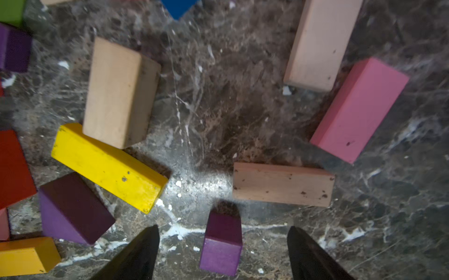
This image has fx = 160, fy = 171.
Which way, left or right, should a helper shove the purple wedge, as seen by the camera, so the gap between it and the gripper grows?

left

If you had to nudge the purple wedge into the gripper's reach, which direction, right or left, in the camera frame would you nudge it?

right

With the camera held level facing north, which way from centre lies the yellow bar at (109, 167), west or east?

west

Suppose the image is rotated 180 degrees. Which of the small purple cube at (221, 242) or the yellow bar at (109, 167) would end up nearer the top edge?

the small purple cube

